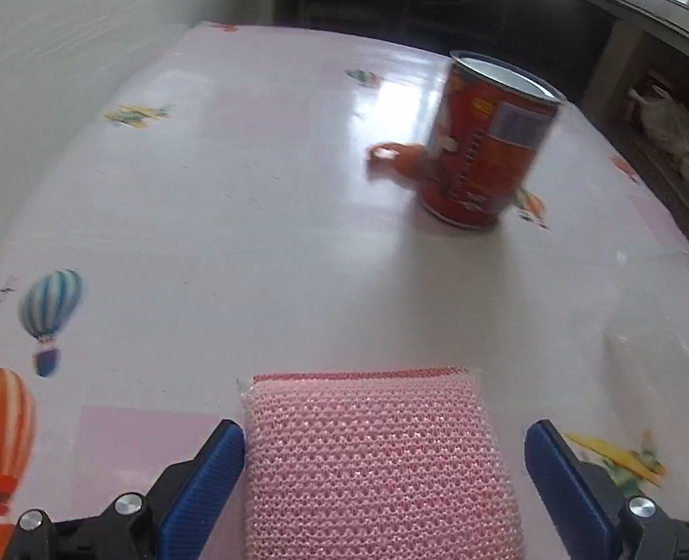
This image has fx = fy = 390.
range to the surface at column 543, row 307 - 192 millimeters
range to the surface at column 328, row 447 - 109 millimeters
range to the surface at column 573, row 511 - 67 millimeters
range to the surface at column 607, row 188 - 299 millimeters
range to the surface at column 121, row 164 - 240 millimeters
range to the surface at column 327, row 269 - 192 millimeters
